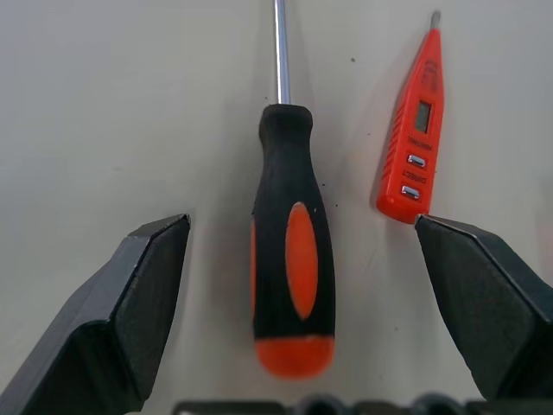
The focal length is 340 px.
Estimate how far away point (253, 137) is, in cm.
11.4
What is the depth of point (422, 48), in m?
0.14
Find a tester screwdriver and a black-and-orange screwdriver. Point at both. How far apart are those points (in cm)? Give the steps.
Tester screwdriver: pixel (411, 146), depth ≈ 11.7 cm
Black-and-orange screwdriver: pixel (292, 268), depth ≈ 8.6 cm
Gap across the image ≈ 5.6 cm
Depth gap = 11.7 − 8.6 = 3.1 cm
Total distance = √(gap across the image² + depth gap²) = √(5.6² + 3.1²) = 6.4 cm
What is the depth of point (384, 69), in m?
0.14
